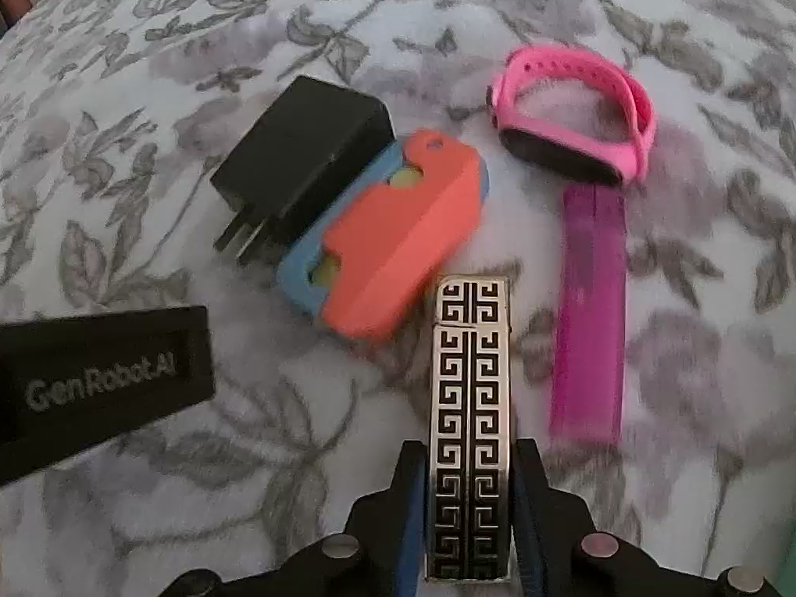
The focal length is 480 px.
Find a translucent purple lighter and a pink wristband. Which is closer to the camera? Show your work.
Translucent purple lighter: pixel (586, 401), depth ≈ 12.5 cm
Pink wristband: pixel (533, 140), depth ≈ 15.2 cm
Depths: 12.5 < 15.2
Closer to the camera: translucent purple lighter
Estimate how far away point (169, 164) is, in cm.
17.7
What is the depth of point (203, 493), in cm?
12.6
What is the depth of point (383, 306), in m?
0.128
